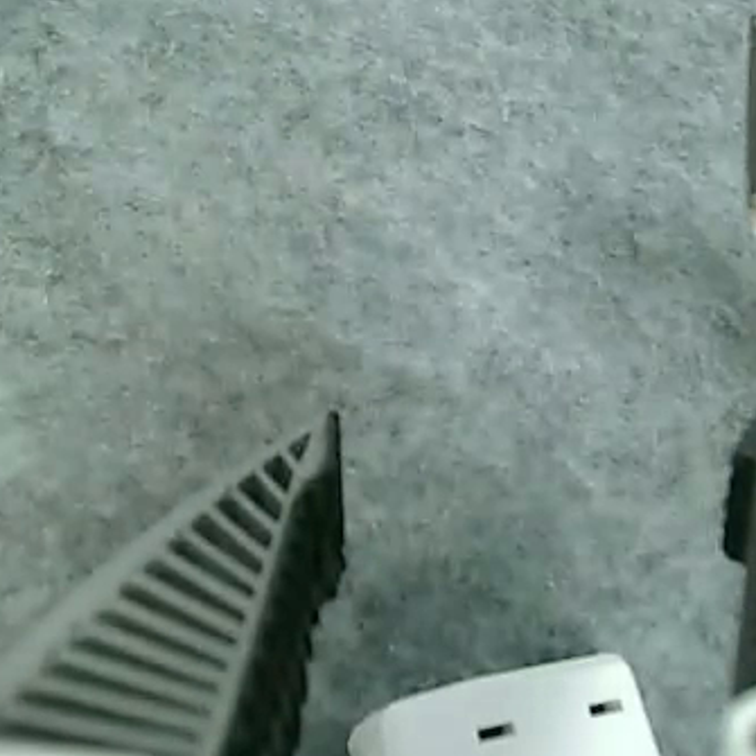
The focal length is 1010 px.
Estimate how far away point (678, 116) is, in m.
0.307
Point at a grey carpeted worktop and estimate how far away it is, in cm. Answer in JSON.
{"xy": [477, 177], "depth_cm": 25.8}
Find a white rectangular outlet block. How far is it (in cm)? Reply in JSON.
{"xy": [497, 752], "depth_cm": 16.1}
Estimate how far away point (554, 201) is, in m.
0.264
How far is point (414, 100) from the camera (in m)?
0.264
